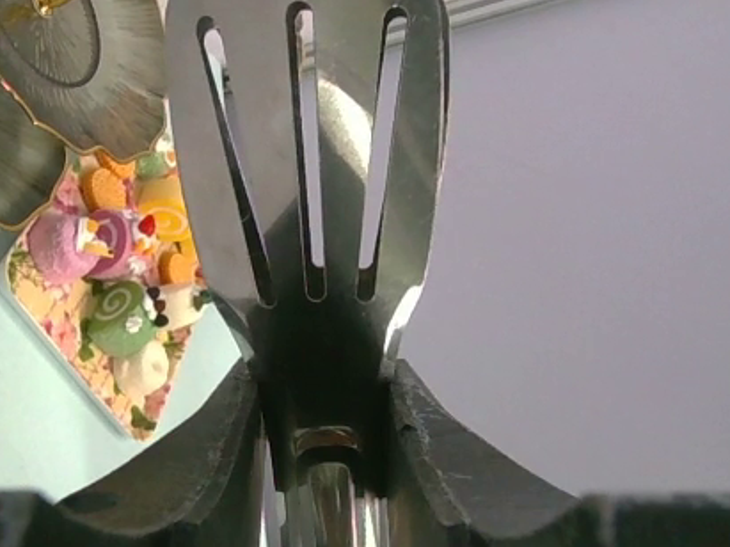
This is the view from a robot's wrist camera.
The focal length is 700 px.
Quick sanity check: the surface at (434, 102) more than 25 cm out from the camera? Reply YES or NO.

NO

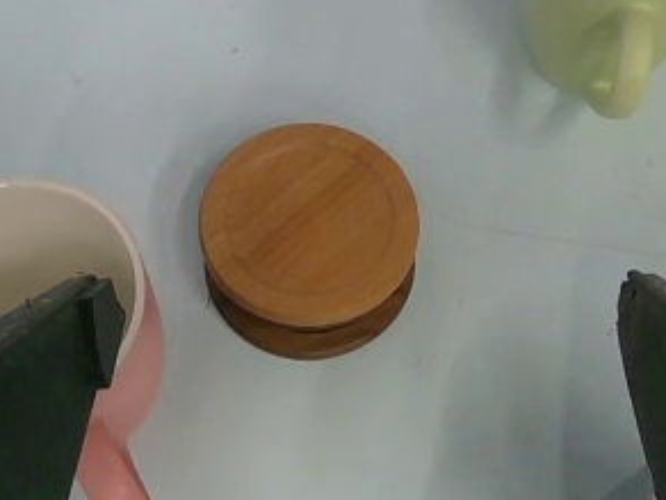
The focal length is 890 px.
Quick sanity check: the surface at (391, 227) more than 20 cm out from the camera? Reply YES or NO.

YES

